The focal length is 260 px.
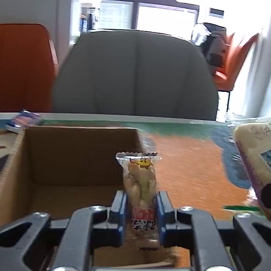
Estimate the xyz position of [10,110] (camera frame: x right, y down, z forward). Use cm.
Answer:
(-43.6, -8.9, 83.8)

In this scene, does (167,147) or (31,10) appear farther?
(31,10)

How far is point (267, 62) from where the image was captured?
5.735 feet

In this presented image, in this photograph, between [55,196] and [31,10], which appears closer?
[55,196]

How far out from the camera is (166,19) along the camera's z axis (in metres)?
3.026

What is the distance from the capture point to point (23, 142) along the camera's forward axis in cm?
30.9

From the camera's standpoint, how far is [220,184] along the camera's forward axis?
417 mm

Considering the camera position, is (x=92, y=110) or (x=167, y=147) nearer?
(x=167, y=147)

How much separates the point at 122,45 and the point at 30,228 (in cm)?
70.7

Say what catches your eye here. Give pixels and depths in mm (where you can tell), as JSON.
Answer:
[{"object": "open cardboard box", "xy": [74, 160], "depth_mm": 347}, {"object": "grey chair", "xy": [134, 76], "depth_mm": 753}, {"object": "small clear snack packet", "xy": [140, 182]}]

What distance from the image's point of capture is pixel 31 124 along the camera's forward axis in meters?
0.491

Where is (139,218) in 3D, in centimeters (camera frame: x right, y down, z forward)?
(0.2, 4.2, 12.9)

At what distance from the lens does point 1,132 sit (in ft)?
1.567

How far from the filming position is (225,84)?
1906 millimetres

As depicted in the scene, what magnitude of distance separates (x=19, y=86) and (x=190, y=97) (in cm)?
55.5

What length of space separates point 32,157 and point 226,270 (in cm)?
32.1

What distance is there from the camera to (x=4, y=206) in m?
0.231

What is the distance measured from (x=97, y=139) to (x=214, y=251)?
277 mm
